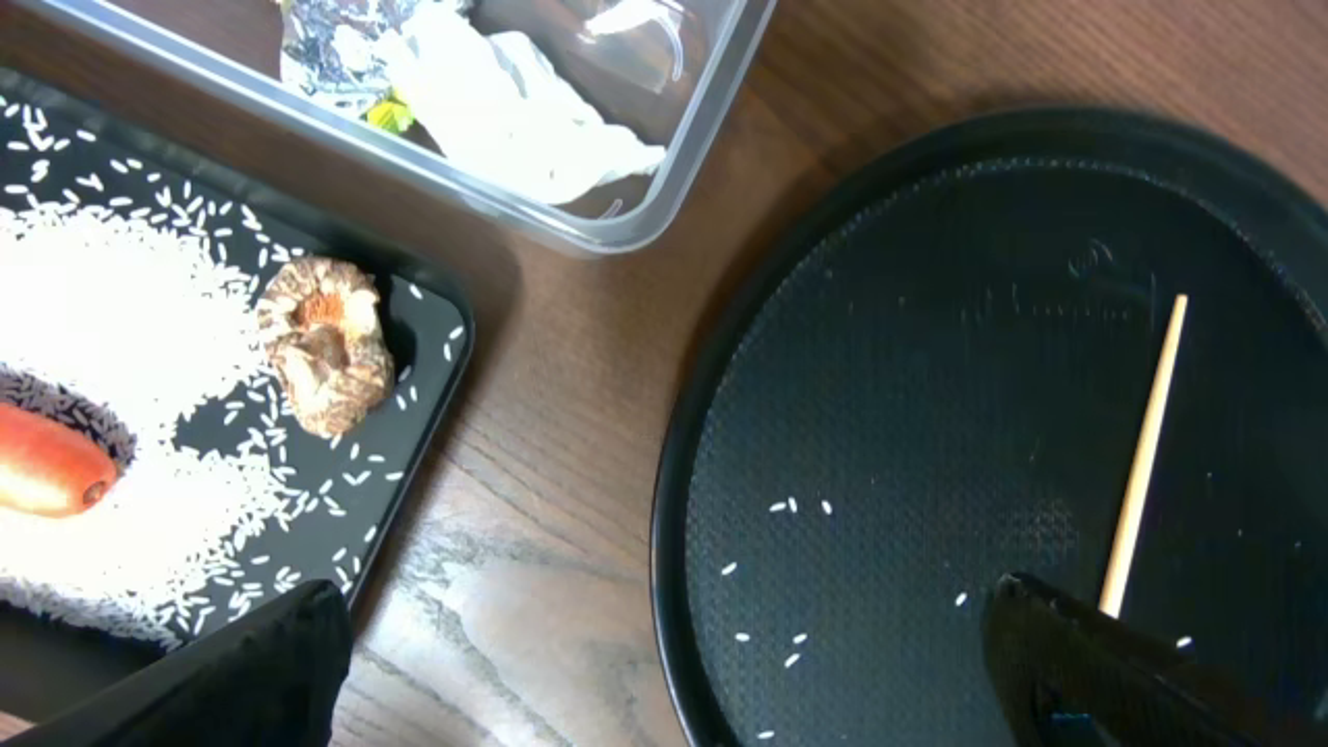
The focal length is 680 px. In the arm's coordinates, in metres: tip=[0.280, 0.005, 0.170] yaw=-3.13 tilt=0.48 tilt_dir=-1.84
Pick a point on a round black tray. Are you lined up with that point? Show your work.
Round black tray: pixel (916, 391)
Spot straight below the gripper: (602, 459)
Error right in the picture ≈ 0.132 m
Error up in the picture ≈ 0.029 m
Picture right, in the arm's axes = (cos(yaw), sin(yaw)) = (cos(-3.13), sin(-3.13)) = (-1.000, -0.012)
Picture up, in the arm's axes = (-sin(yaw), cos(yaw)) = (0.012, -1.000)
Move = error right × picture right + error up × picture up = 0.132 × (-1.000, -0.012) + 0.029 × (0.012, -1.000) = (-0.132, -0.031) m
Target = tip + move = (0.280, 0.005) + (-0.132, -0.031) = (0.148, -0.026) m
Distance to move = √((-0.132)² + (-0.031)²) = 0.136 m
Lined up (within 0.02 m)? 0.136 ≥ 0.02, so no
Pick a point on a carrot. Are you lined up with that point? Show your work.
Carrot: pixel (57, 469)
Spot straight below the gripper: (602, 459)
Error right in the picture ≈ -0.186 m
Error up in the picture ≈ 0.000 m
Picture right, in the arm's axes = (cos(yaw), sin(yaw)) = (cos(-3.13), sin(-3.13)) = (-1.000, -0.012)
Picture up, in the arm's axes = (-sin(yaw), cos(yaw)) = (0.012, -1.000)
Move = error right × picture right + error up × picture up = -0.186 × (-1.000, -0.012) + 0.000 × (0.012, -1.000) = (0.186, 0.002) m
Target = tip + move = (0.280, 0.005) + (0.186, 0.002) = (0.466, 0.007) m
Distance to move = √(0.186² + 0.002²) = 0.186 m
Lined up (within 0.02 m)? 0.186 ≥ 0.02, so no
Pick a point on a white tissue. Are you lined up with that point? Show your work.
White tissue: pixel (523, 135)
Spot straight below the gripper: (602, 459)
Error right in the picture ≈ -0.031 m
Error up in the picture ≈ 0.121 m
Picture right, in the arm's axes = (cos(yaw), sin(yaw)) = (cos(-3.13), sin(-3.13)) = (-1.000, -0.012)
Picture up, in the arm's axes = (-sin(yaw), cos(yaw)) = (0.012, -1.000)
Move = error right × picture right + error up × picture up = -0.031 × (-1.000, -0.012) + 0.121 × (0.012, -1.000) = (0.032, -0.121) m
Target = tip + move = (0.280, 0.005) + (0.032, -0.121) = (0.312, -0.116) m
Distance to move = √(0.032² + (-0.121)²) = 0.125 m
Lined up (within 0.02 m)? 0.125 ≥ 0.02, so no
